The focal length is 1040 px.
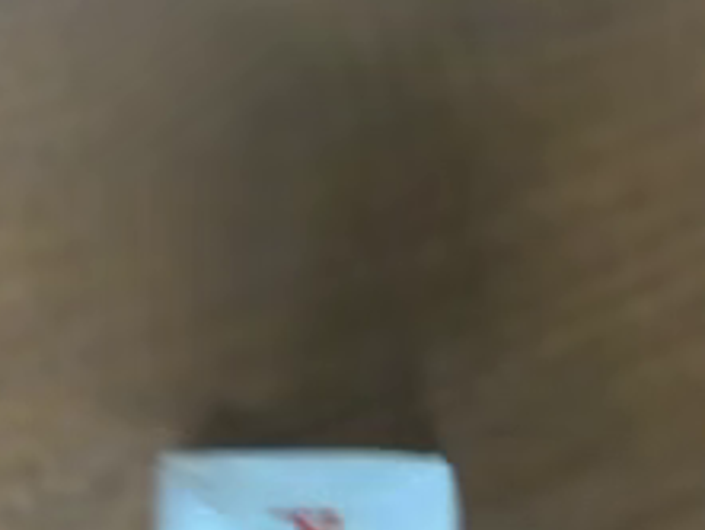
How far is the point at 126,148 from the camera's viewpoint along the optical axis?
212mm

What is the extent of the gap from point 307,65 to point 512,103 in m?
0.043

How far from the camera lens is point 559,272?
0.207 meters

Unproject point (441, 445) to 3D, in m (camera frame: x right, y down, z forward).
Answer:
(0.017, 0.034, 0.197)

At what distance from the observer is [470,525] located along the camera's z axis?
19.3 centimetres

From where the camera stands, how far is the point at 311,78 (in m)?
0.217

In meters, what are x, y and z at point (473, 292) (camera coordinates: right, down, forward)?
(0.023, 0.006, 0.205)

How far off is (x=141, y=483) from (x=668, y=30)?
141 millimetres

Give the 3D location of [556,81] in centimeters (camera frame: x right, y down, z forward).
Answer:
(4.1, -3.7, 21.9)

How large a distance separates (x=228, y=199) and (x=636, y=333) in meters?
0.084

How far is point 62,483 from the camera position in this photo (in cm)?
19.3

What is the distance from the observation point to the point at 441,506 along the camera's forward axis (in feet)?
0.546

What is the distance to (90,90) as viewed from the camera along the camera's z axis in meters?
0.215

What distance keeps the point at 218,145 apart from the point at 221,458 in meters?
0.069

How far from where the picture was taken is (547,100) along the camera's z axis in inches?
8.56

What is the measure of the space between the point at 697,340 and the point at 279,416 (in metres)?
0.082

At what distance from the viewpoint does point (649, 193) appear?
21.2 centimetres

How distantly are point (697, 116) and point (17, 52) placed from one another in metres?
0.141
